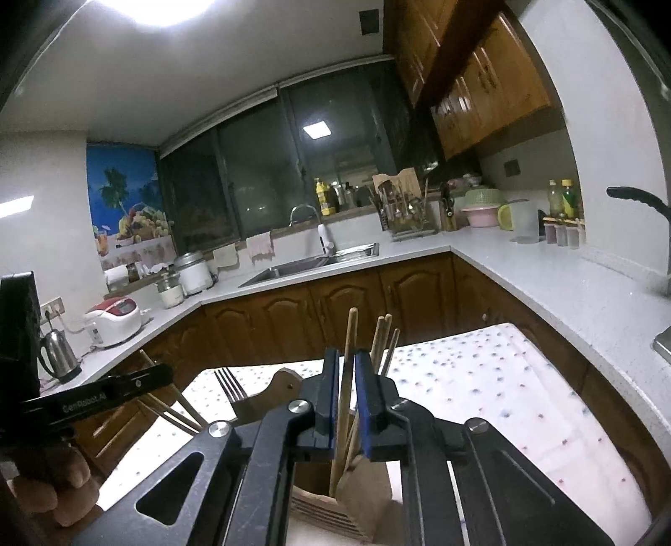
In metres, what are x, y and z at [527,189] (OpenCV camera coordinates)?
(0.982, -0.524, 1.031)

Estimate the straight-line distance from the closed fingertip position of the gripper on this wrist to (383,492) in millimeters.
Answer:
164

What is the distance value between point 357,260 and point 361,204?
64.0cm

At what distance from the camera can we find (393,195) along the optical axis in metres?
1.40

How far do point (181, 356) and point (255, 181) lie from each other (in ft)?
4.58

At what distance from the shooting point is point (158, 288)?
137.6 centimetres

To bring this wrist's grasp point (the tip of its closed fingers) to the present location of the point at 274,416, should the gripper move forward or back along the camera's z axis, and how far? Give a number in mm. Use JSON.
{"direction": "back", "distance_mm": 57}

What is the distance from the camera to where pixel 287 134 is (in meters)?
1.70

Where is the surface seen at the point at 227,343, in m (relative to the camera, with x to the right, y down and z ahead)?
(-0.684, 0.333, 1.433)

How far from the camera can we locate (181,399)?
0.18 metres

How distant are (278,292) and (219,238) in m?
1.11

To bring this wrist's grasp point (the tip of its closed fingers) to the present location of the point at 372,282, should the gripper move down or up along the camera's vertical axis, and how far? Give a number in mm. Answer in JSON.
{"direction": "up", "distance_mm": 67}

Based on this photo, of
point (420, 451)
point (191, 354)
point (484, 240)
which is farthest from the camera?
point (191, 354)

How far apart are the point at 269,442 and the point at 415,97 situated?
183.2 centimetres

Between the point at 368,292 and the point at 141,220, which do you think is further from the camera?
the point at 141,220

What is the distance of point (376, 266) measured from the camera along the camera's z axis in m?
1.18

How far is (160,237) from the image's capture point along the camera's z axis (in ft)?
6.00

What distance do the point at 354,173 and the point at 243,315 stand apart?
1.21 meters

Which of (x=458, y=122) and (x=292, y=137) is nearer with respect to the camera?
(x=458, y=122)

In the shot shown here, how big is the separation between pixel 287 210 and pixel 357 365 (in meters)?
1.90

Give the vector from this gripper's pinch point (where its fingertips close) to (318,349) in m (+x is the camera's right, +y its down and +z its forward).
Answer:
(-0.121, 0.288, 1.221)

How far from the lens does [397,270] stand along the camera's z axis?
1.17 meters

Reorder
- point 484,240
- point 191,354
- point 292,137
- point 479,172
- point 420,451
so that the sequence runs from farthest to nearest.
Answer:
1. point 292,137
2. point 479,172
3. point 191,354
4. point 484,240
5. point 420,451

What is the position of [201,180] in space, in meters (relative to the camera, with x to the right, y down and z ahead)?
(-1.220, -0.942, 1.878)

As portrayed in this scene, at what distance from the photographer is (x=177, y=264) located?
1.56 meters

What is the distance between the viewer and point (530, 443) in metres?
0.20

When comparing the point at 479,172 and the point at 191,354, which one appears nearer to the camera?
the point at 191,354
